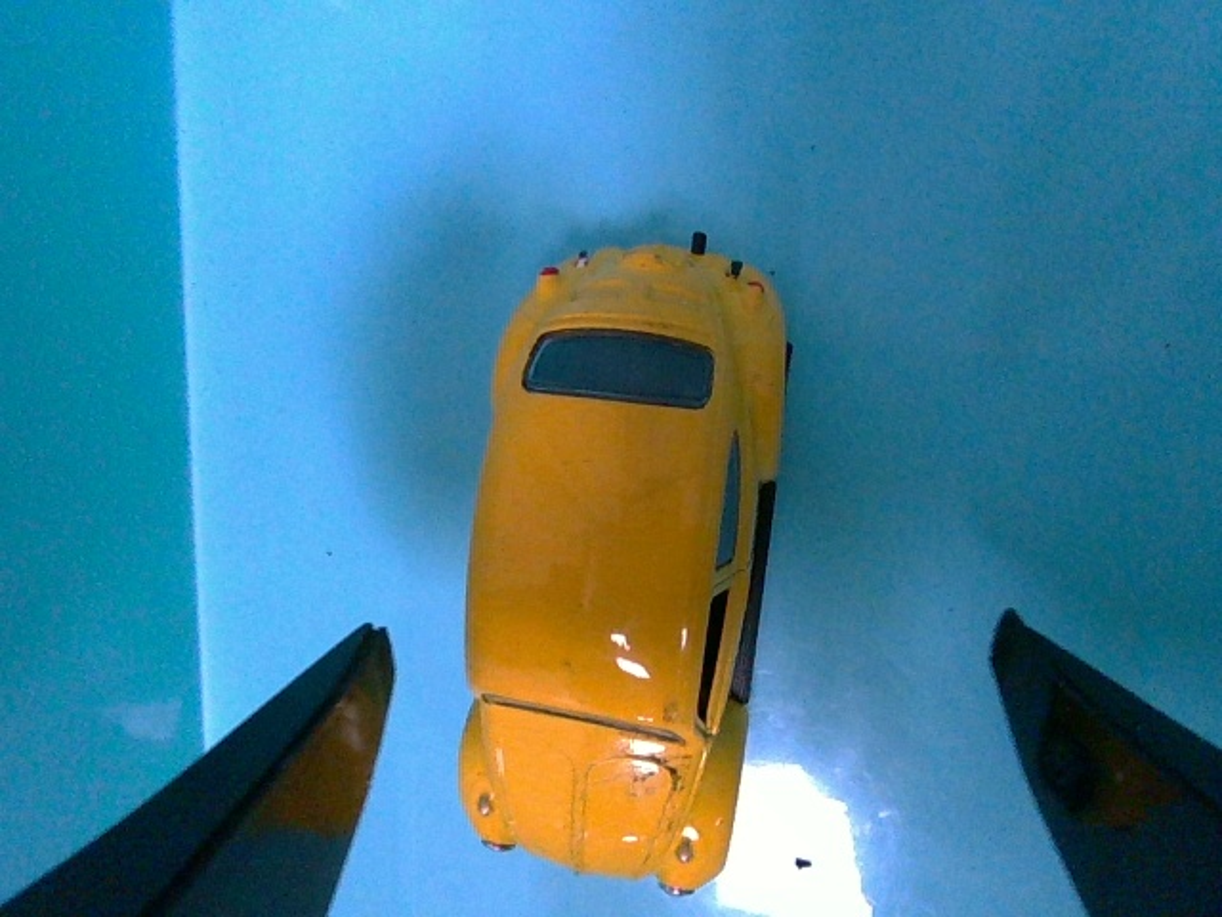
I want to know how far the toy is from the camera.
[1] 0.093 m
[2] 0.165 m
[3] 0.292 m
[1] 0.093 m
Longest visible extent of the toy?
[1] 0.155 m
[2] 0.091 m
[2] 0.091 m
